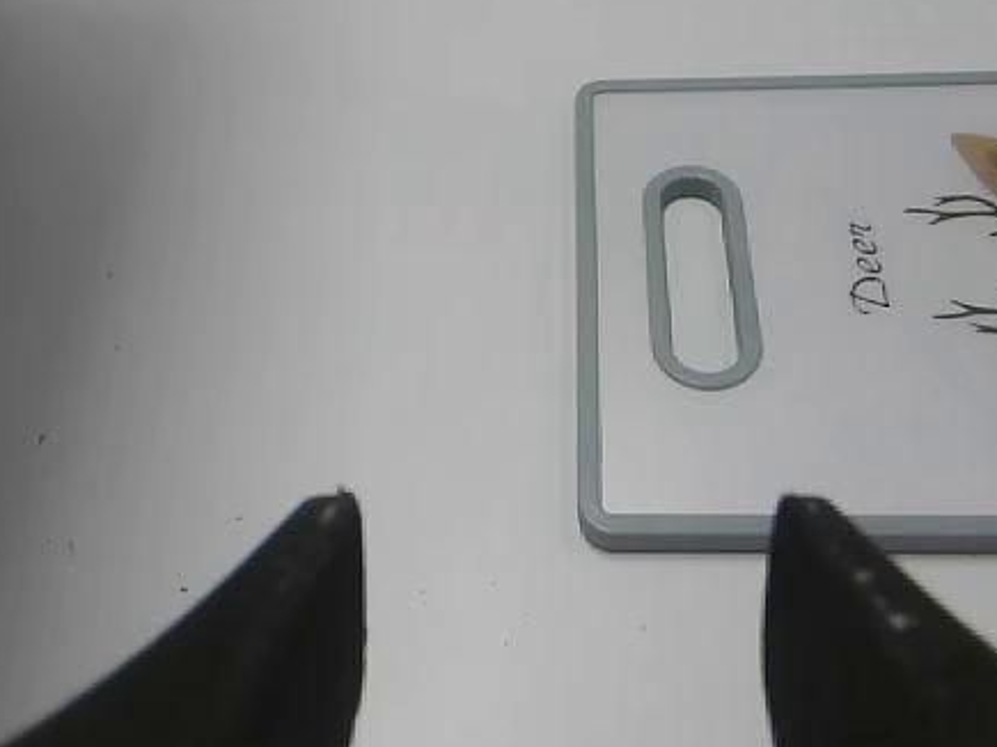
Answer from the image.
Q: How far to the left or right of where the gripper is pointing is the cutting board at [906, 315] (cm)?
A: 13 centimetres to the right
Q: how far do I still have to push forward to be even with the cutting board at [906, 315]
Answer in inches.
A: about 11 inches
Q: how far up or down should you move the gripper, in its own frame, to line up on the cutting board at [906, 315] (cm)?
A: 9 centimetres down
